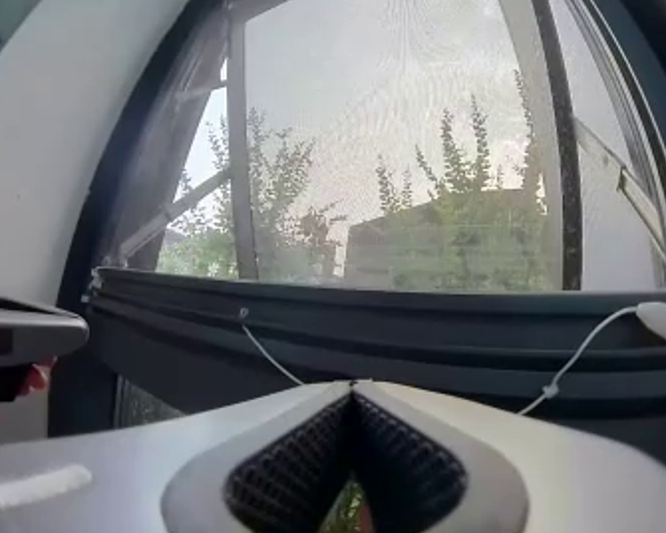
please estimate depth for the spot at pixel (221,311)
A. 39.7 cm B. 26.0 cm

B

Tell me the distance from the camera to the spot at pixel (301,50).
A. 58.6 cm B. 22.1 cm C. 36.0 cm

A

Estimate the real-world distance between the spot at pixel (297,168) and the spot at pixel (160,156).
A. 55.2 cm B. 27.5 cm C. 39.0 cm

B

